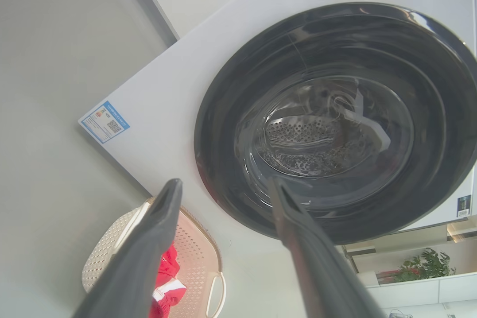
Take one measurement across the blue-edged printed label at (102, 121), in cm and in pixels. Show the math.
Real size ≈ 6.7 cm
Endpoints: (94, 111), (115, 135)
Apparent size = sqrt((115 - 94)^2 + (135 - 111)^2) = 32 px
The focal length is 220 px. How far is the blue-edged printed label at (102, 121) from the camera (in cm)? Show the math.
Depth = focal length * real size / apparent size = 220 * 6.7 / 32 = 46.1 cm
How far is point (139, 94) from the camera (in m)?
0.421
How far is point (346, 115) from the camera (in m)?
0.388
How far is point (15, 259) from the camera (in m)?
0.347
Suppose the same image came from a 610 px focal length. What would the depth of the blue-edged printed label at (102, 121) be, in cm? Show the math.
Depth = focal length * real size / apparent size = 610 * 6.7 / 32 = 127.7 cm
